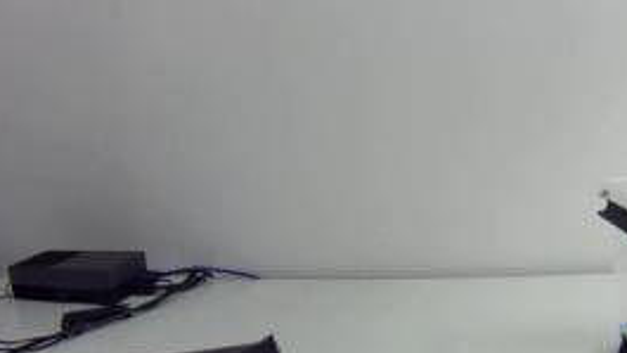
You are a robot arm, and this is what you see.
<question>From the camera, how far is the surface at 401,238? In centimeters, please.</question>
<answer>The surface at 401,238 sits about 80.0 centimeters away.</answer>
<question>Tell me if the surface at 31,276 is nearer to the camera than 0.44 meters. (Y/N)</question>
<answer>N</answer>
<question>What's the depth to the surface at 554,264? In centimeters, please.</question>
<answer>73.9 centimeters, roughly.</answer>
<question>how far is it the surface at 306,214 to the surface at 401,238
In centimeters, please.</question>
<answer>Around 15.2 centimeters.</answer>
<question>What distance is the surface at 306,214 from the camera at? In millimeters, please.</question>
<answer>Roughly 836 millimeters.</answer>
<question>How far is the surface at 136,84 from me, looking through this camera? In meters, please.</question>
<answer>About 0.893 meters.</answer>
